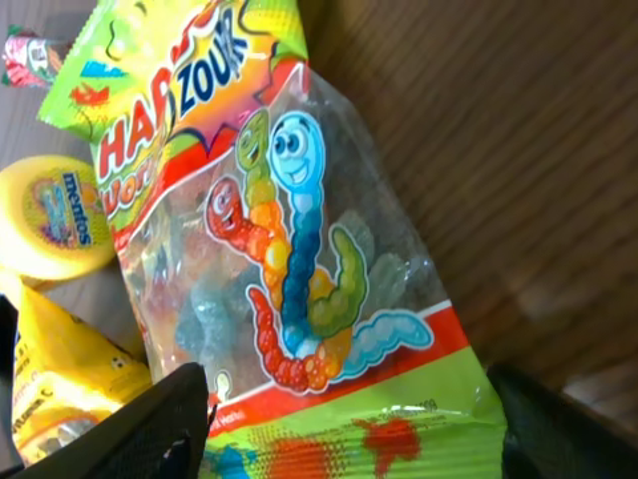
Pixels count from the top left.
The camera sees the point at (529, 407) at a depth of 2.8 inches.
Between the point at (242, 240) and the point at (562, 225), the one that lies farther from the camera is the point at (242, 240).
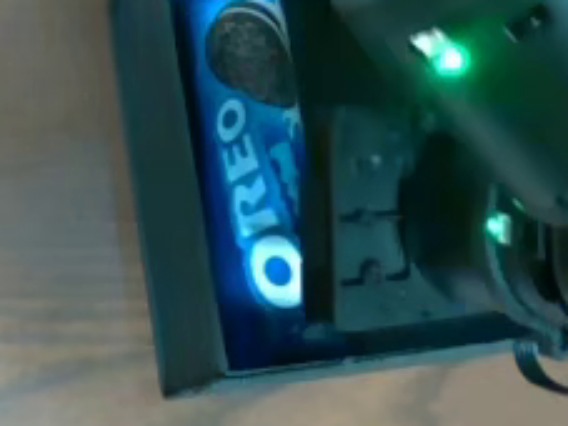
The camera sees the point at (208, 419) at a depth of 13.2 inches.
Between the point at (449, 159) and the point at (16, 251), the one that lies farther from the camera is the point at (16, 251).
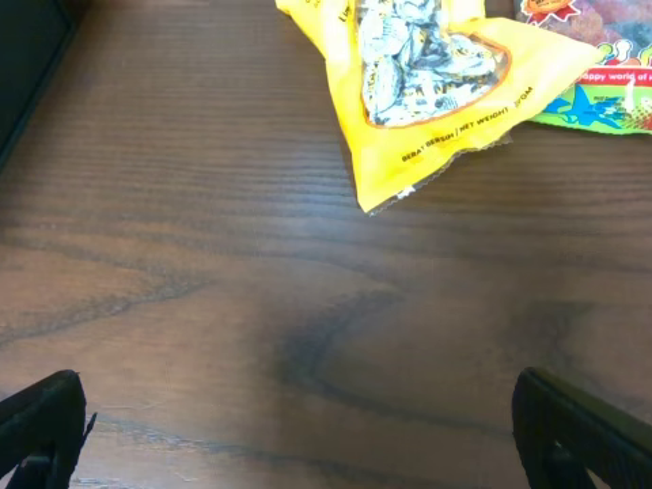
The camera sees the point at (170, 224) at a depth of 7.8 inches.
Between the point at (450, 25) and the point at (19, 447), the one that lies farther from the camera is the point at (450, 25).
